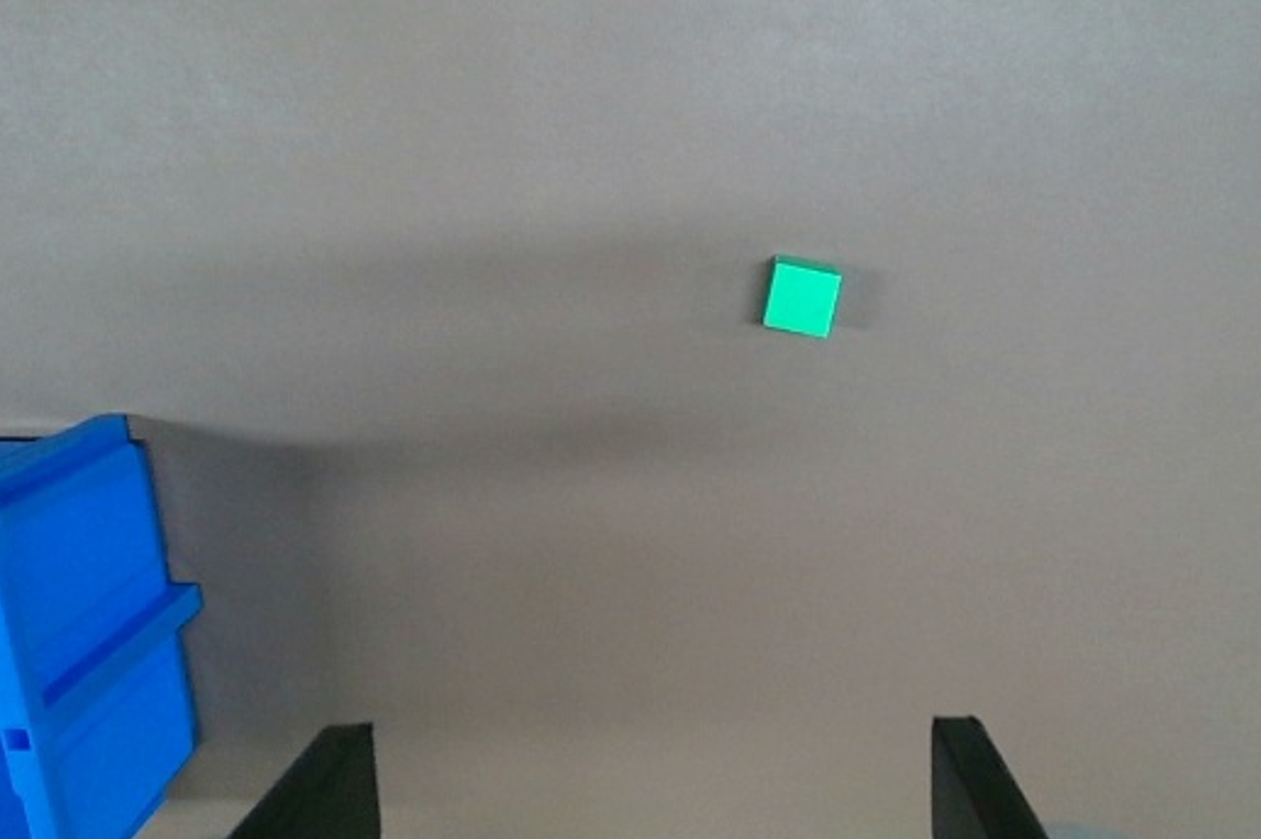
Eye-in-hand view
Estimate the real-world distance between the green cube seen at (801, 298) and the blue bin seen at (52, 659). (Unit: centimetres) 44.2 cm.
What depth does the camera see the blue bin seen at (52, 659) at (centimetres)? 49.6 cm.
Can you estimate how wide the green cube seen at (801, 298) actually is (centimetres)? 3.8 cm.
